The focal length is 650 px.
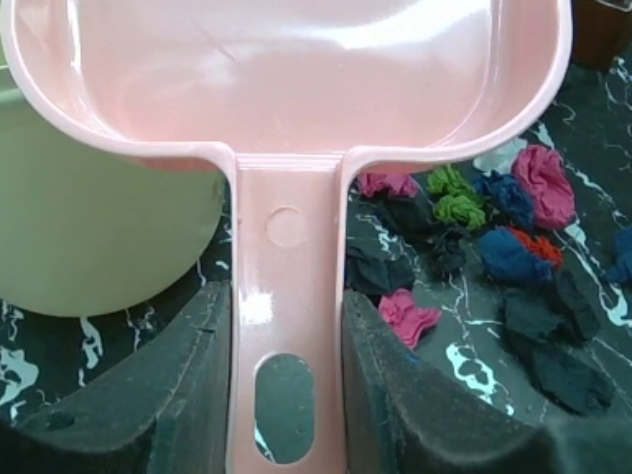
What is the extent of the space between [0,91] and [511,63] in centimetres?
21.0

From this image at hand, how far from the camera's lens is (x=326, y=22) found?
18.1 centimetres

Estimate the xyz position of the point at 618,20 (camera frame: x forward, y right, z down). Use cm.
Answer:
(61.3, 28.7, -20.6)

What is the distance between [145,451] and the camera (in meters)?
0.062

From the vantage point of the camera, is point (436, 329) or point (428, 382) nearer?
point (428, 382)

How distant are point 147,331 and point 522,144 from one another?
355 mm

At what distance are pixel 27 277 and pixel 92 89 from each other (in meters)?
0.261

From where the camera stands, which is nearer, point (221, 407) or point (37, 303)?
point (221, 407)

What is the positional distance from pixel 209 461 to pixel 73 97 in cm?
10.9

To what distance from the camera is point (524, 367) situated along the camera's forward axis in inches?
18.19

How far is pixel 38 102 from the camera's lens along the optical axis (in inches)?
5.72

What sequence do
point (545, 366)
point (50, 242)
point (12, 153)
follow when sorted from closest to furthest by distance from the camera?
point (12, 153), point (50, 242), point (545, 366)

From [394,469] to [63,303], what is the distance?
15.79 inches

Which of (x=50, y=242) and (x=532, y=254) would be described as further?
(x=532, y=254)

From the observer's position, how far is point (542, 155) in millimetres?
513

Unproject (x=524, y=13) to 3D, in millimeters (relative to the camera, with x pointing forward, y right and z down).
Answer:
(171, 55, -59)

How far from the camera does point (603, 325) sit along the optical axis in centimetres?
48.4

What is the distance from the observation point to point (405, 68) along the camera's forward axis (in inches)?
7.18

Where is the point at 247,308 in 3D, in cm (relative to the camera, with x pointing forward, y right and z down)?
(14.5, -1.5, 1.6)

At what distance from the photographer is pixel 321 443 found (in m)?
0.143

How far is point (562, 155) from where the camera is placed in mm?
582

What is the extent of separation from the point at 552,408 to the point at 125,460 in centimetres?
44.0

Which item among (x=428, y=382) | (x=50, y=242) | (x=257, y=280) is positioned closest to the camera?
(x=428, y=382)
